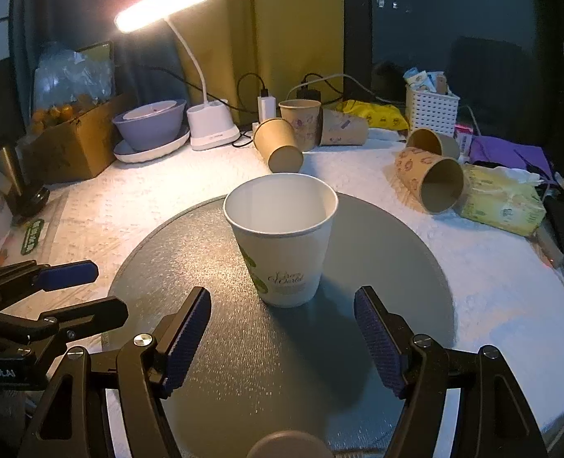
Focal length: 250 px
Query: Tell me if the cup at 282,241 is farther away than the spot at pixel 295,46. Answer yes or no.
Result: No
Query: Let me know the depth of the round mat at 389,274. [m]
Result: Looks like 0.207 metres.
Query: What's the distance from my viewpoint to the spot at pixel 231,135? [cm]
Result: Roughly 47.7 centimetres.
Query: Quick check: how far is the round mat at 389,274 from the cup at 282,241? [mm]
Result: Straight line: 122 millimetres.
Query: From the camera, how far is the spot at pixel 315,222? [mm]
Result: I'd estimate 184 millimetres.
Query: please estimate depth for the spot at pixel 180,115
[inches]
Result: It's about 17.7 inches away.
